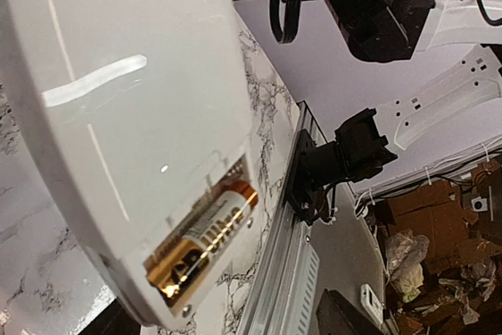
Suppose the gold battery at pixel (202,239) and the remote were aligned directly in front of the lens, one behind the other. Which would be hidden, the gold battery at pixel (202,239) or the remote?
The gold battery.
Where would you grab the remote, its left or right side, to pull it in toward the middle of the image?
Right.
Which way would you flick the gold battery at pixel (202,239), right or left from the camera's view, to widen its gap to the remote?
Right.
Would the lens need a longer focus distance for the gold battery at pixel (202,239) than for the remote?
Yes.
